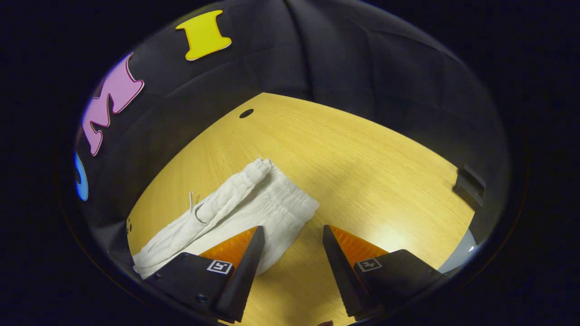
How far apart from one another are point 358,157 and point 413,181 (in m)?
0.088

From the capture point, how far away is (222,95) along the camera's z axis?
0.435 meters

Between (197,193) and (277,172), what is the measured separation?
0.633ft

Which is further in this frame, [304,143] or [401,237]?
[304,143]

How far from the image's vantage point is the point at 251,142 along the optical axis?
0.307m

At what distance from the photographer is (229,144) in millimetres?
338

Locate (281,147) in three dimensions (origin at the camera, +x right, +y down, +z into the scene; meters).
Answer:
(-0.017, -0.039, 0.258)

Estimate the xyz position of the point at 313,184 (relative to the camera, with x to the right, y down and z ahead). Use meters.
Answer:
(0.030, 0.027, 0.187)

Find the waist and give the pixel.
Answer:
(281, 203)

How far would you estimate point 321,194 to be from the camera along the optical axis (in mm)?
175

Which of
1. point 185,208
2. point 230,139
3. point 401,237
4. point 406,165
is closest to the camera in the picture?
point 401,237

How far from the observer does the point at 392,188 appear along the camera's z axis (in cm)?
14.3

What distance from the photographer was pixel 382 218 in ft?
0.417

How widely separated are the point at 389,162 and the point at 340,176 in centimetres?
7.3

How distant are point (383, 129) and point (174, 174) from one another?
0.559 m

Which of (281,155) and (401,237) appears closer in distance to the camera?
(401,237)

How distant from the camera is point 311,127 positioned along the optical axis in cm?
26.3

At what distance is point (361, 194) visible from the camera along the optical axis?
155 mm
